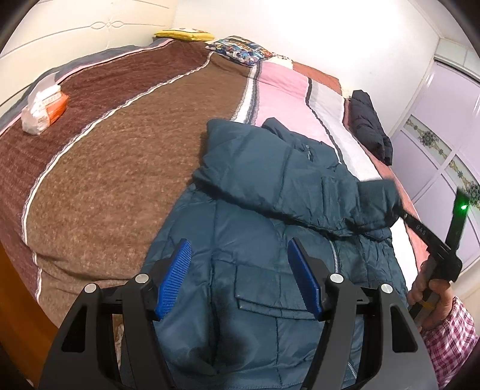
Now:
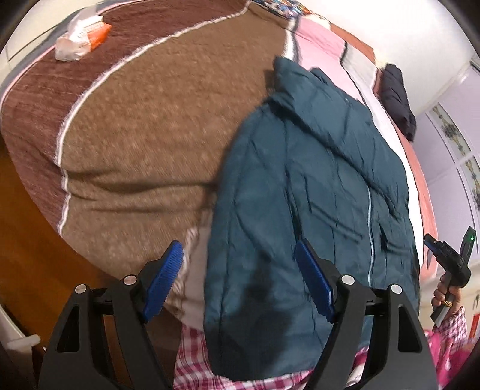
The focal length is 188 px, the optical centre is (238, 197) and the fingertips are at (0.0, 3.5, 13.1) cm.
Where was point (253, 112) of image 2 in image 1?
[184, 193]
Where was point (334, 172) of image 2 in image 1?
[280, 247]
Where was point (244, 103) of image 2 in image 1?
[178, 182]
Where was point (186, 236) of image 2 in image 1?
[118, 328]
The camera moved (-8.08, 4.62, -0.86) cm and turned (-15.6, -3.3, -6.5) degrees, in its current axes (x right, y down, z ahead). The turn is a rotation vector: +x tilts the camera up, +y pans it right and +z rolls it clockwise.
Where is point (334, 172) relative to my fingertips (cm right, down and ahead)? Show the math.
Same point in image 1: (280, 247)
Lens distortion: too large to triangulate
Estimated depth ≈ 25.7 cm
Right of the camera ≈ 14.6 cm
Down from the camera ≈ -3.8 cm
Offset = (right, down, depth) - fingertips = (14.6, -3.8, 25.7) - (0.0, 3.5, 13.1) = (14.6, -7.3, 12.6) cm
Between the fingers? no
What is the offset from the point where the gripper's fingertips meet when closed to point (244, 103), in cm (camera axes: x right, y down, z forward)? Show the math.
Same point in image 1: (178, 182)
Lens distortion: small
With the camera's turn undone = (178, 182) rotated by (15.6, 3.3, 6.5) degrees = (191, 122)
Parallax in x = 191 - 244 = -53 px
Pixels from centre = 191 - 238 = -47 px
Depth = (focal length × move right - pixels from centre × move ahead) / parallax = (188 × (-8.08) - (-47) × (-0.86)) / (-53) = (-1519.04 - 40.42) / (-53) = -1559.46 / (-53) = 29.4 cm
Right of the camera ≈ 1.1 cm
Down from the camera ≈ -16.1 cm
Offset = (right, down, depth) - fingertips = (1.1, -16.1, 29.4) - (0.0, 3.5, 13.1) = (1.1, -19.6, 16.3) cm
Between the fingers? no
